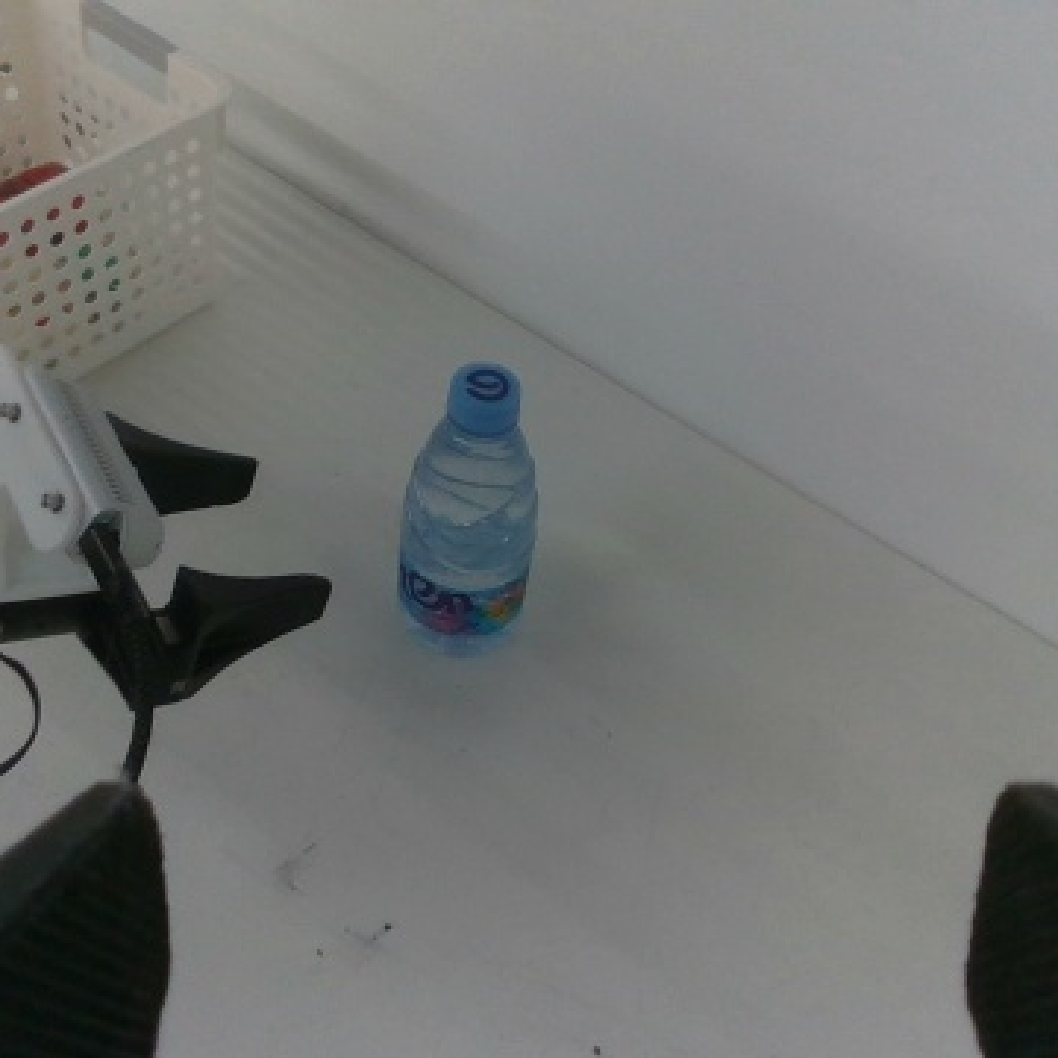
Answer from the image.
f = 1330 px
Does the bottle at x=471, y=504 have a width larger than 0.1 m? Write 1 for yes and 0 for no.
0

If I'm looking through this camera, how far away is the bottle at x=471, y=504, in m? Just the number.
0.584

